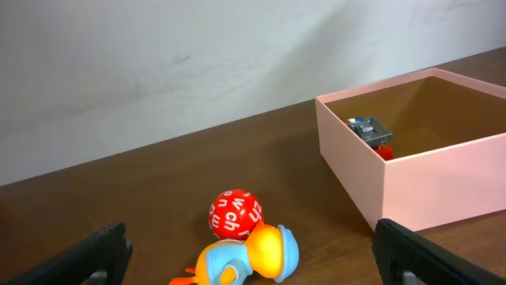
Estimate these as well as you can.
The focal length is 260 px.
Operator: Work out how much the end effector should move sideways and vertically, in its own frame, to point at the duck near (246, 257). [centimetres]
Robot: 0.7 cm left and 13.6 cm down
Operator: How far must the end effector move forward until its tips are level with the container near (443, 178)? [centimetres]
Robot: 12.4 cm
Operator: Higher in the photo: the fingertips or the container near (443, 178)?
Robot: The container near (443, 178)
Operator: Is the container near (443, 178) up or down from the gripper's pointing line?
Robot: Down
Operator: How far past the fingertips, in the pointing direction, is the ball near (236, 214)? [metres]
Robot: 0.152 m
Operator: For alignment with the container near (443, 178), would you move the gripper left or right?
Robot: Right
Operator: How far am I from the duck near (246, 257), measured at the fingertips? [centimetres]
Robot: 17.1 cm
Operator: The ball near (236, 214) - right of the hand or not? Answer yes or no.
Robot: No
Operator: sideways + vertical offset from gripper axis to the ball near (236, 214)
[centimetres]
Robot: 2.0 cm left and 12.5 cm down
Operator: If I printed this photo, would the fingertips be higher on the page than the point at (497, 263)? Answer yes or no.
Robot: Yes
